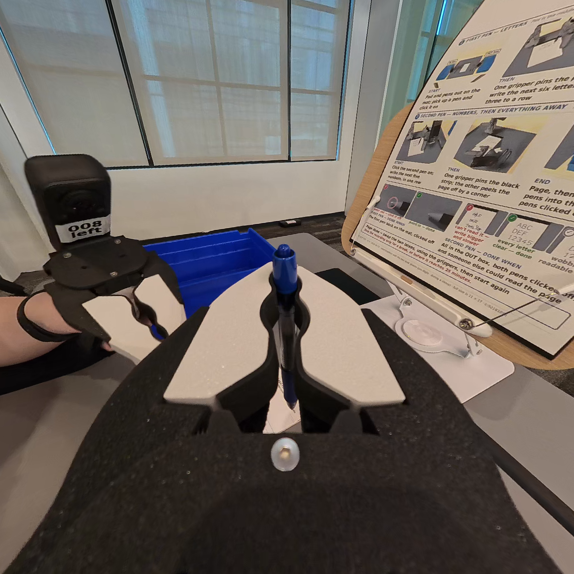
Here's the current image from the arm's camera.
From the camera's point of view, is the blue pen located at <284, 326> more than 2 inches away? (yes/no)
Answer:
Yes.
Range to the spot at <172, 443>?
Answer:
5.0 centimeters.
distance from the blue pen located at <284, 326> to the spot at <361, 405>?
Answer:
6.9 centimeters.
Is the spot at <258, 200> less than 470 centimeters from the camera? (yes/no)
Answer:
Yes.
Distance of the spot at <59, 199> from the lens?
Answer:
16.8 centimeters.
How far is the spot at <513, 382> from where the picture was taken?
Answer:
34.7 centimeters.
